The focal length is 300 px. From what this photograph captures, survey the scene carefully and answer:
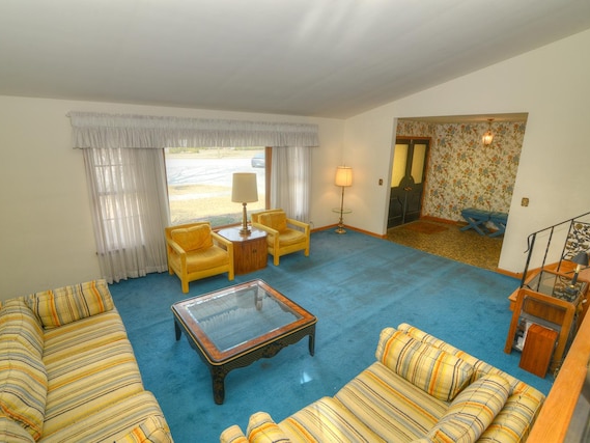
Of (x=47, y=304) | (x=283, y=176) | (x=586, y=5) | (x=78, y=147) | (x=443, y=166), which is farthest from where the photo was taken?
(x=443, y=166)

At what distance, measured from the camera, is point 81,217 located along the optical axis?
3643mm

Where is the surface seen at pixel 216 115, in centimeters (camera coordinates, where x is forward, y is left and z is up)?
(440, 115, 154)

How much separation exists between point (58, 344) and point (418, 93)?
17.9 ft

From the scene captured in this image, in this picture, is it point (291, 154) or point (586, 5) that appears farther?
point (291, 154)

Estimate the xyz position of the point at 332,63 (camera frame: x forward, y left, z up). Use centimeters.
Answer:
(319, -39, 165)

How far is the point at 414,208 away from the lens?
23.8 feet

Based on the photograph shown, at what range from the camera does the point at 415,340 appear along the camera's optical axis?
189cm

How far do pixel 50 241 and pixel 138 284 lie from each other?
1.11m

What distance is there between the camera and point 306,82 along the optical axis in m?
3.62

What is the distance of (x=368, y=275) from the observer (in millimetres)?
4315

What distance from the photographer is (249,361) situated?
2.21 m

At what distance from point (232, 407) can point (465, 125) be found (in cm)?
686

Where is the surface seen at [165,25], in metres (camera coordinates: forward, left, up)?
(2.10, 0.91, 1.37)

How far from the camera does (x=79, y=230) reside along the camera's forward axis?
366 centimetres

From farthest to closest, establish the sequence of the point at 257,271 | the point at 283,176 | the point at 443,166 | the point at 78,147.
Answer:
1. the point at 443,166
2. the point at 283,176
3. the point at 257,271
4. the point at 78,147

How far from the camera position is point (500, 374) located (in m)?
1.71

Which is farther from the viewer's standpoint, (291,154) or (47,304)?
(291,154)

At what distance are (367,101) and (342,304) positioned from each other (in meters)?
3.32

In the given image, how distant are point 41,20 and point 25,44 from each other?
39 cm

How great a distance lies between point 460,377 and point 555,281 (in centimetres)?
204

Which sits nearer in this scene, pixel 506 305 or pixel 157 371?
pixel 157 371

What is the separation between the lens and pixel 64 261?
3643 mm
